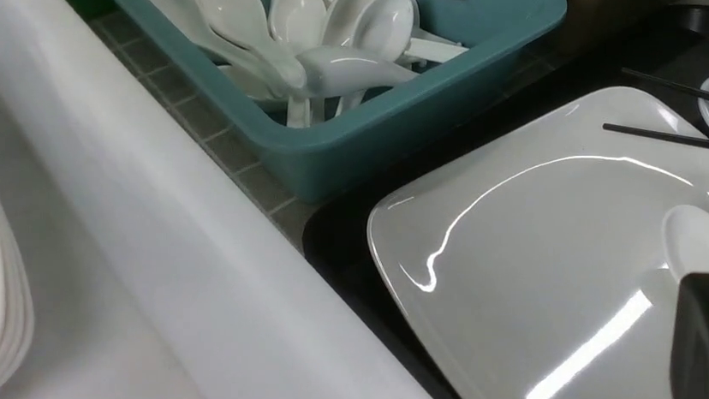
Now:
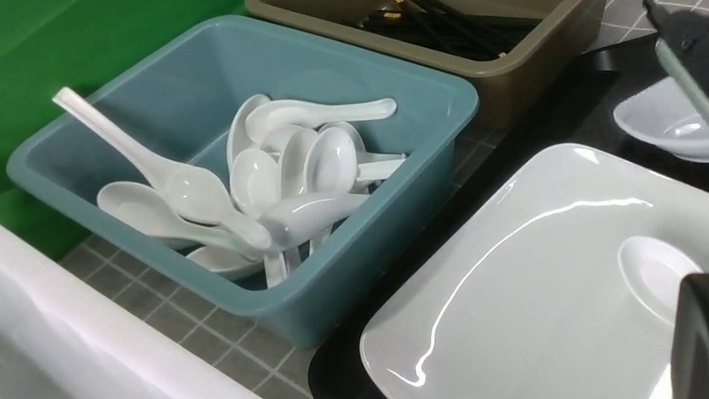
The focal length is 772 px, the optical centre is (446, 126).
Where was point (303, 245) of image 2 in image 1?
[331, 99]
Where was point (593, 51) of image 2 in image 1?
[684, 6]
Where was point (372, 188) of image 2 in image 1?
[418, 67]
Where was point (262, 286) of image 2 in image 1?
[284, 125]
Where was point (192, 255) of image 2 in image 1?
[221, 68]
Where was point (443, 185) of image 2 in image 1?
[496, 87]
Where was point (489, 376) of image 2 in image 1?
[490, 294]
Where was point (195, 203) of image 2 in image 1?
[229, 19]
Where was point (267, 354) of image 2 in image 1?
[265, 194]
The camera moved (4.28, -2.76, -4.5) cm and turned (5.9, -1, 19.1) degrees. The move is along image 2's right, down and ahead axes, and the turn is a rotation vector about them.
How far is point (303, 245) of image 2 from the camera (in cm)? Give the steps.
Match in image 1: (331, 99)
Lens distortion: small
Without the rotation = (331, 99) rotated by (-5.9, 1, -19.1) degrees = (355, 214)
Shift in x = 355 - 303 = 52 px
Pixels from centre = 355 - 446 = -91 px
Depth = (focal length * move right - pixels from centre * move ahead) / shift = (772 * 4.28 - (-91) * (-4.5)) / 52 = (3304.16 - 409.5) / 52 = 2894.66 / 52 = 55.7 cm
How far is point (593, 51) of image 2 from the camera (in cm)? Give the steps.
Match in image 1: (684, 6)
Lens distortion: small
Without the rotation = (684, 6) rotated by (-5.9, 1, -19.1) degrees = (656, 12)
Shift in x = 656 - 593 = 63 px
Pixels from centre = 656 - 446 = 210 px
Depth = (focal length * move right - pixels from centre * move ahead) / shift = (772 * 4.28 - 210 * (-4.5)) / 63 = (3304.16 - (-945)) / 63 = 4249.16 / 63 = 67.4 cm
